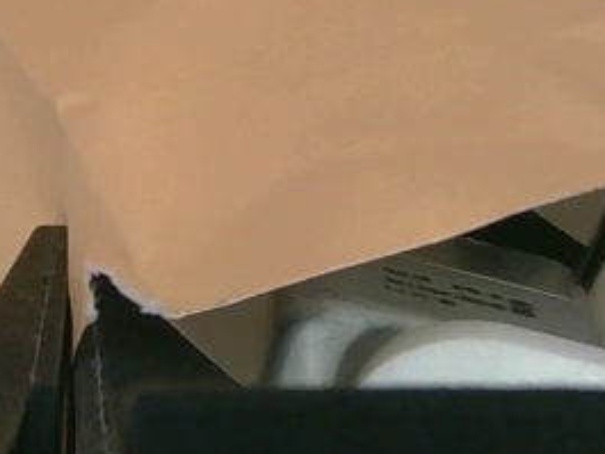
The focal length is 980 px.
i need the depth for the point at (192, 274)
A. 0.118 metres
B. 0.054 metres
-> A
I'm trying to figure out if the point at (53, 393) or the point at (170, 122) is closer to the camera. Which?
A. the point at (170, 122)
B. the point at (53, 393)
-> B
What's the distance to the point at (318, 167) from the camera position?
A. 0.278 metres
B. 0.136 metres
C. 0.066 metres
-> B
